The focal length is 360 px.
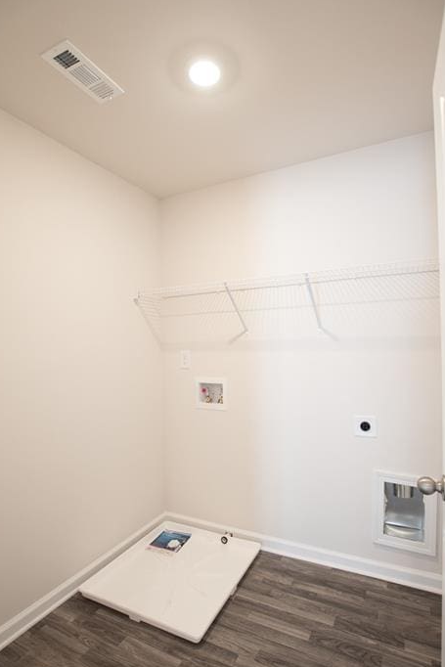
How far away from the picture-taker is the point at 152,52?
1417 mm

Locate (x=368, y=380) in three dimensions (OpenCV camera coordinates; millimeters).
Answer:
(841, 278, 2063)

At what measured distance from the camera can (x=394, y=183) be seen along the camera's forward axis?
2.04 m

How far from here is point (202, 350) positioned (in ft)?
8.50

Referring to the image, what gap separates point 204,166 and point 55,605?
2643 millimetres

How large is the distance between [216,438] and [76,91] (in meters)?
2.10

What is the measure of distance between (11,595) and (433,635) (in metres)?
1.99

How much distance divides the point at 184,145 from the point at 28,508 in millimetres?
2082

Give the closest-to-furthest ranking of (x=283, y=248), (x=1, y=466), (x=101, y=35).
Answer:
1. (x=101, y=35)
2. (x=1, y=466)
3. (x=283, y=248)

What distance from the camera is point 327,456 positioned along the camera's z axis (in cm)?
216

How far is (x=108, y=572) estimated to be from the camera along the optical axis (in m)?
2.02

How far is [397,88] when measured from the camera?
1.65 meters

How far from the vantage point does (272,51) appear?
56.0 inches

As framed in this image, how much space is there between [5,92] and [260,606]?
2.74 m

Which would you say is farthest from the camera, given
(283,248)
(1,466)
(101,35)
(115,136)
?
(283,248)

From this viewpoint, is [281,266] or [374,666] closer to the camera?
[374,666]

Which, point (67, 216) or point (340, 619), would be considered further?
point (67, 216)

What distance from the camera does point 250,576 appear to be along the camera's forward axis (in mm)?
2054

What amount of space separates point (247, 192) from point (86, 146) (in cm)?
101

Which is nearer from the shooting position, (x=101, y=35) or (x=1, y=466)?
(x=101, y=35)

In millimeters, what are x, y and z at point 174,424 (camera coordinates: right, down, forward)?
(-363, 697, 2690)

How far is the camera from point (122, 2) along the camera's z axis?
1.22 meters

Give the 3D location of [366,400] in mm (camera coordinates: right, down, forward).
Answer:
(833, 392, 2065)
